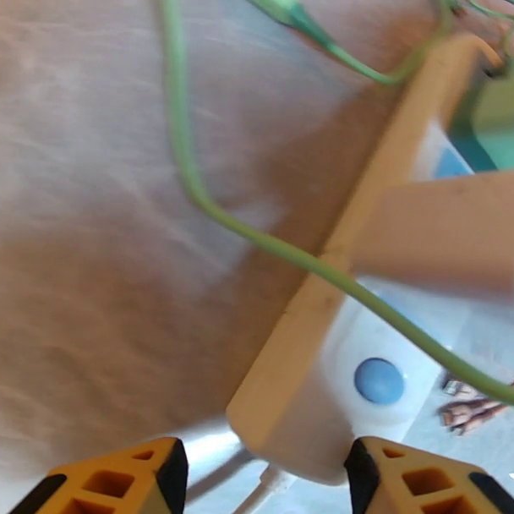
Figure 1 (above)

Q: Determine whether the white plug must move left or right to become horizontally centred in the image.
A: left
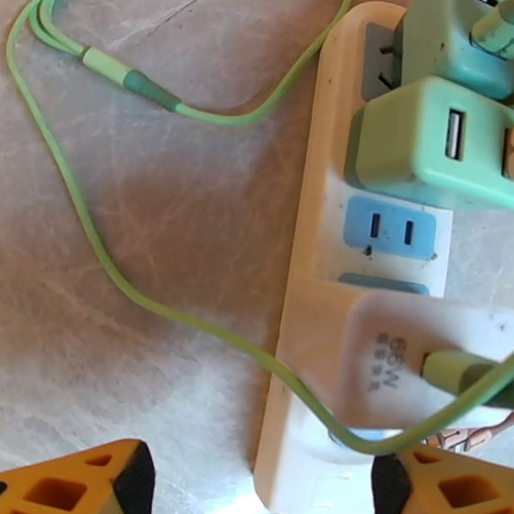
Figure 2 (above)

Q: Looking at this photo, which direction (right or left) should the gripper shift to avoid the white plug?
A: left
